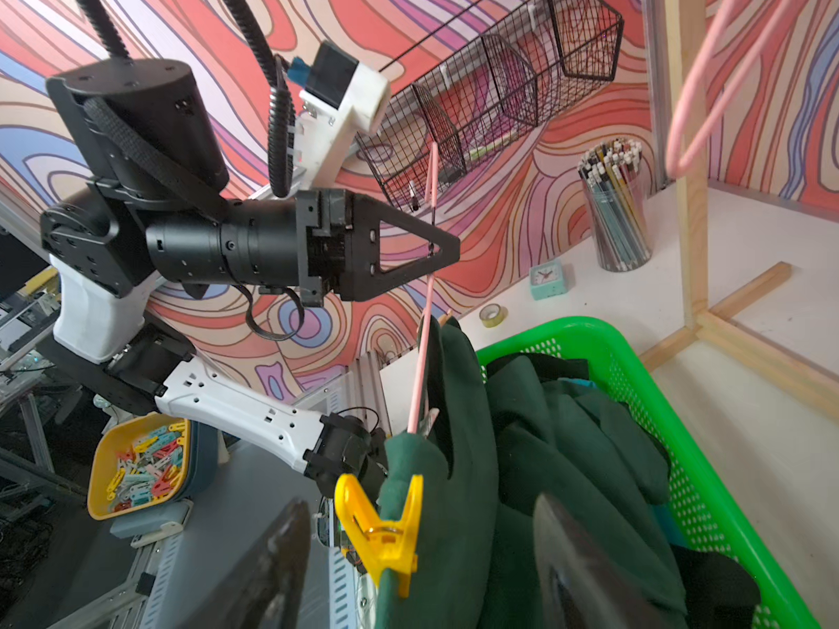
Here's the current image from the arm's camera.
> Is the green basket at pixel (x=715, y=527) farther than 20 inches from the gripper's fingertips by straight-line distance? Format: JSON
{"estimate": false}
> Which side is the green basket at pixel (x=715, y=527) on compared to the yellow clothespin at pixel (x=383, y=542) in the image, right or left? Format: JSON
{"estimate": "right"}
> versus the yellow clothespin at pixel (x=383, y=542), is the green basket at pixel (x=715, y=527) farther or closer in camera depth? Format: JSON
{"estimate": "farther"}
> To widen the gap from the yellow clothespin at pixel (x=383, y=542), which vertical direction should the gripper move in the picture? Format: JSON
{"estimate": "up"}
